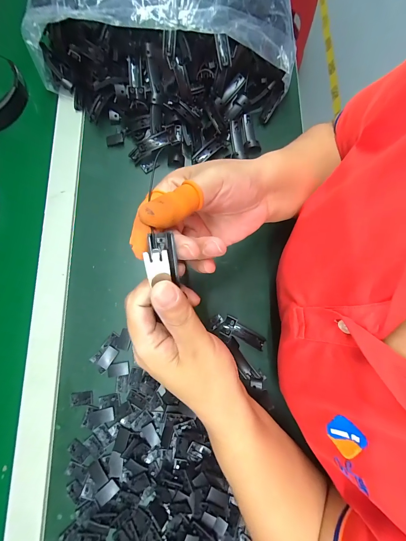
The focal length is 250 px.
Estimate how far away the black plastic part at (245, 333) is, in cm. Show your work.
Edge pixels: (221, 323), (265, 341)
Actual size ≈ 6.4 cm
Apparent size = sqrt((265 - 221)^2 + (341 - 323)^2) = 48 px
Depth = focal length * actual size / apparent size = 250 * 6.4 / 48 = 33.3 cm
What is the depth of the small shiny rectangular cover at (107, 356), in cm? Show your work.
Edge pixels: (114, 348), (100, 368)
Actual size ≈ 3.1 cm
Apparent size = sqrt((114 - 100)^2 + (368 - 348)^2) = 24 px
Depth = focal length * actual size / apparent size = 250 * 3.1 / 24 = 32.3 cm
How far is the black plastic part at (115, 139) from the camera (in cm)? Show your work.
Edge pixels: (106, 142), (124, 138)
Actual size ≈ 2.8 cm
Apparent size = sqrt((124 - 106)^2 + (142 - 138)^2) = 18 px
Depth = focal length * actual size / apparent size = 250 * 2.8 / 18 = 38.9 cm
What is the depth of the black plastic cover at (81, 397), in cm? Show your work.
Edge pixels: (70, 399), (93, 397)
Actual size ≈ 2.8 cm
Apparent size = sqrt((93 - 70)^2 + (399 - 397)^2) = 23 px
Depth = focal length * actual size / apparent size = 250 * 2.8 / 23 = 30.4 cm
